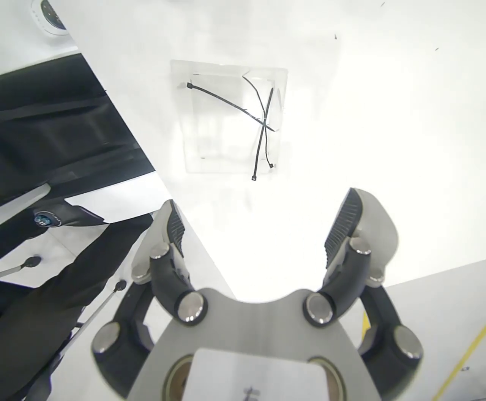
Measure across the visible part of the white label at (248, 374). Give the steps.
Actual size ≈ 3.6 cm
Edge pixels: (189, 374), (325, 374)
Size in pixels = 325 - 189 = 136 px
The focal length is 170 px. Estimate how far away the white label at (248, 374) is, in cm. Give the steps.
Distance = focal length · actual size / size in pixels = 170 · 3.6 / 136 = 4.5 cm
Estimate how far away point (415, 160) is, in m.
0.227
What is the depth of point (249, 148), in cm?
20.4
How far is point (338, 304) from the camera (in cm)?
6.0
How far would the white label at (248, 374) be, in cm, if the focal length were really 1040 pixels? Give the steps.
Distance = focal length · actual size / size in pixels = 1040 · 3.6 / 136 = 27.5 cm
